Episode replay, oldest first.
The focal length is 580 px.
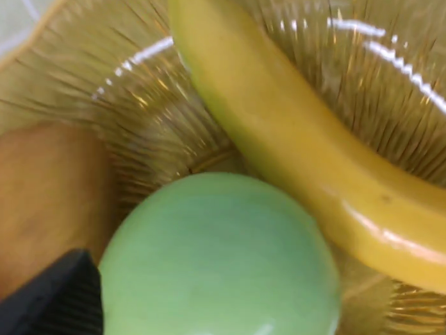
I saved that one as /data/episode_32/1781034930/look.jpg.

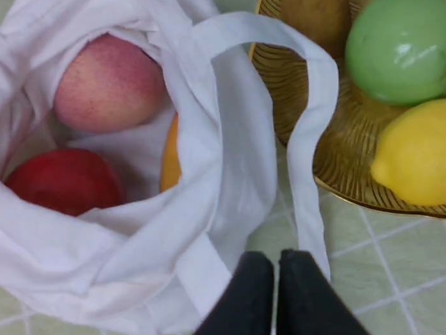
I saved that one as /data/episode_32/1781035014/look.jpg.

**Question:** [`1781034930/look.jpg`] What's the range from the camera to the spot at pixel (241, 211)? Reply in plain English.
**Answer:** The depth is 176 mm.

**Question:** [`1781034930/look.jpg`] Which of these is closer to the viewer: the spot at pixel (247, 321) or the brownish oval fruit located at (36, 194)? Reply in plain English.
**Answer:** The spot at pixel (247, 321) is closest.

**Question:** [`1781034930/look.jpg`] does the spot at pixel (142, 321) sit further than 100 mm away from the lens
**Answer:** yes

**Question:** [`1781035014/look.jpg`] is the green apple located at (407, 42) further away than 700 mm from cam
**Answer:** no

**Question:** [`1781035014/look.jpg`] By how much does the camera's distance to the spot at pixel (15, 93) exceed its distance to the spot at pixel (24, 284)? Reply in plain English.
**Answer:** About 59 mm further away.

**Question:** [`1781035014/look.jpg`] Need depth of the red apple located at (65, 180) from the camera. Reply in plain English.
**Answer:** I'd estimate 353 mm.

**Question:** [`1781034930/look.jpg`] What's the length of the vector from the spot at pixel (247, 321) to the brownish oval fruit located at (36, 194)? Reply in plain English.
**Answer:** About 84 mm apart.

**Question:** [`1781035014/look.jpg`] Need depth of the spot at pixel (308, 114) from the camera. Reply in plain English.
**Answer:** The spot at pixel (308, 114) sits about 369 mm away.

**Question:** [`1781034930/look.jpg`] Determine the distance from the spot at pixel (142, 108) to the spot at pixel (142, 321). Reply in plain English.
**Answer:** roughly 91 mm

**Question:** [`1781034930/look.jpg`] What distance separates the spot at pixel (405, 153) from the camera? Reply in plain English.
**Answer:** Looks like 235 mm.

